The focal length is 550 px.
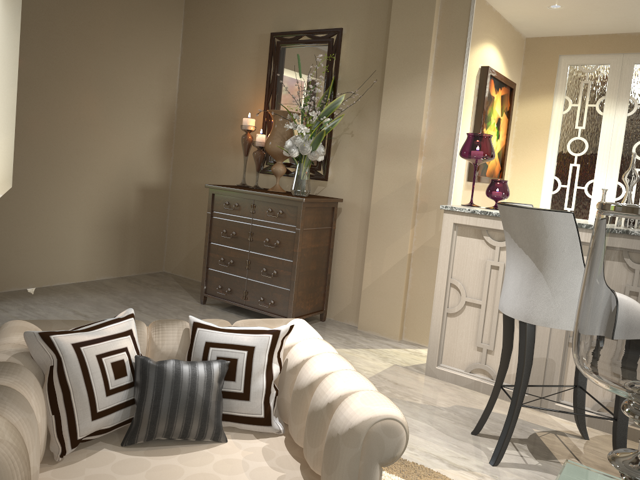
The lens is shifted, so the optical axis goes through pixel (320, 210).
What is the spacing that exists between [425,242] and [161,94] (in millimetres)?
2439

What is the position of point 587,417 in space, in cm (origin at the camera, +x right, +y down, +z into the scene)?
(116, 90, 240)

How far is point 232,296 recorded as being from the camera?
3.58 m

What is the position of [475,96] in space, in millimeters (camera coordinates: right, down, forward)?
(930, -681, 3313)

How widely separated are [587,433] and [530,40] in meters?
2.74

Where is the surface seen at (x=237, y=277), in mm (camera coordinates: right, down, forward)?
(-532, 429, 3556)

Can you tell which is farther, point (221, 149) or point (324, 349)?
point (221, 149)

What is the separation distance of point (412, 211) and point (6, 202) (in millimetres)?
2543

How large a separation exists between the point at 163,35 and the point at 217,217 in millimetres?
1657

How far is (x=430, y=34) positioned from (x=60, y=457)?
2820mm

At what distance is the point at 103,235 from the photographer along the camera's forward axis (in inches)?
162

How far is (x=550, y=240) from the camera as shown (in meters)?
1.89

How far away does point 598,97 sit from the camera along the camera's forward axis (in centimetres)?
375

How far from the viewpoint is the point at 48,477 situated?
109 cm

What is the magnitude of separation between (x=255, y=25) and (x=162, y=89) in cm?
94

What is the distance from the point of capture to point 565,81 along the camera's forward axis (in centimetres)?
386

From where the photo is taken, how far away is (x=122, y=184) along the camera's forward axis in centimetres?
419

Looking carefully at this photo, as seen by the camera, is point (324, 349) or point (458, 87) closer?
point (324, 349)

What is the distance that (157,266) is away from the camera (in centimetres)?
457

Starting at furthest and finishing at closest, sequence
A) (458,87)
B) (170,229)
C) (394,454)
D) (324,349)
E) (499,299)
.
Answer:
(170,229) → (458,87) → (499,299) → (324,349) → (394,454)

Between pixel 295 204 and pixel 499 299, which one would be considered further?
pixel 295 204

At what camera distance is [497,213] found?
8.51 ft

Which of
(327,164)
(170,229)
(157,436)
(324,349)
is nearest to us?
(157,436)
